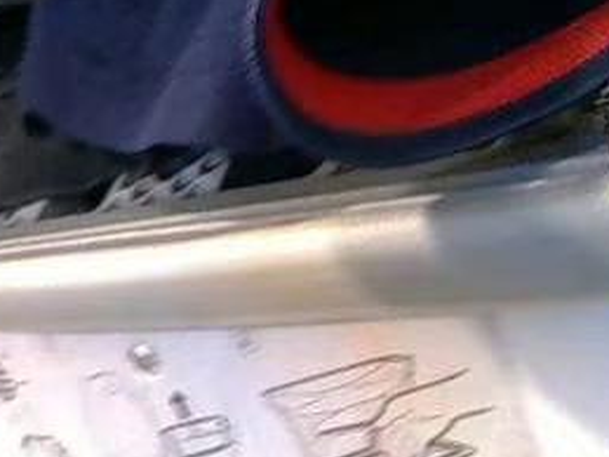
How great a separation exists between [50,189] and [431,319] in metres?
0.11

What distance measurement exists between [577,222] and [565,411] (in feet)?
0.13

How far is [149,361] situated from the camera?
19.0 cm

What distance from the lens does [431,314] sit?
0.15 meters

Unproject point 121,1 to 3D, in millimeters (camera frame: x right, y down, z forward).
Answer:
(-43, -53, 215)

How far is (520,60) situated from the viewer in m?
0.13

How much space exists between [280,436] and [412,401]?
1.21 inches

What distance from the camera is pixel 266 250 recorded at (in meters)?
0.15

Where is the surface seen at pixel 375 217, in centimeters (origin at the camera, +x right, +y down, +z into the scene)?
(1.0, -0.2, 14.0)

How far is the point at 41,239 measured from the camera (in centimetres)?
19.8

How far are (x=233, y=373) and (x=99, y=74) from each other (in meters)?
0.07

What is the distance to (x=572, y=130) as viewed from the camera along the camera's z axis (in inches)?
4.94

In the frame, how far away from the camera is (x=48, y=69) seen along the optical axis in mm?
208

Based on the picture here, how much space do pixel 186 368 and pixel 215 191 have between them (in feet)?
0.11

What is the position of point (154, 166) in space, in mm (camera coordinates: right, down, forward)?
(-33, -14, 206)

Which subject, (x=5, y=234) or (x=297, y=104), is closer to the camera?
(x=297, y=104)

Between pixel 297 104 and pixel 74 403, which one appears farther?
pixel 74 403

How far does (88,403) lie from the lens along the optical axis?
20.8 cm

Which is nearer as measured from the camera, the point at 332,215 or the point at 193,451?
the point at 332,215

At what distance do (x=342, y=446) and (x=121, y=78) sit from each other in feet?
0.27

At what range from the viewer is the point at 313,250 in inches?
5.80
